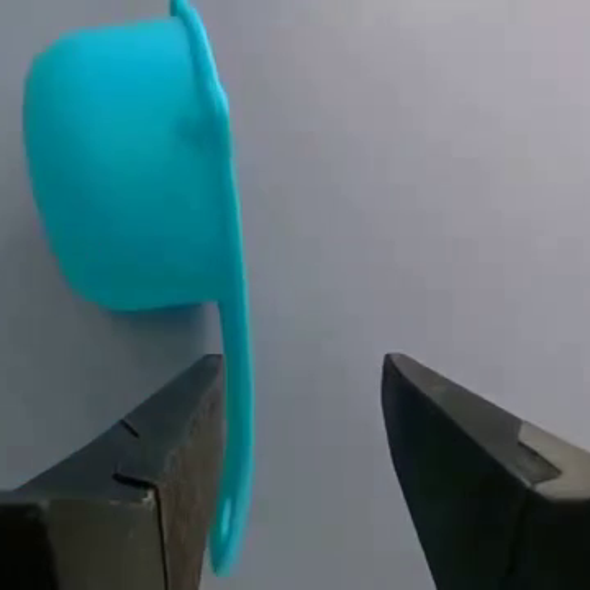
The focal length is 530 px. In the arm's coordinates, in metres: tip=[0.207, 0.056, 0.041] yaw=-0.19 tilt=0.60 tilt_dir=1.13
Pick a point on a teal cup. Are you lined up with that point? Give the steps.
Teal cup: at (128, 138)
Where the gripper would land if it went straight down: (269, 391)
Gap right in the image ≈ -0.039 m
Gap up in the image ≈ 0.046 m
Image right, in the arm's axes = (cos(yaw), sin(yaw)) = (cos(-0.19), sin(-0.19)) = (0.982, -0.189)
Image up, in the arm's axes = (-sin(yaw), cos(yaw)) = (0.189, 0.982)
Move = gap right * image right + gap up * image up = -0.039 * (0.982, -0.189) + 0.046 * (0.189, 0.982) = (-0.030, 0.053) m
New position = tip + move = (0.207, 0.056) + (-0.030, 0.053) = (0.177, 0.109) m
Distance to move = sqrt((-0.030)^2 + 0.053^2) = 0.061 m
Lined up (within 0.02 m)? 0.061 >= 0.02, so no
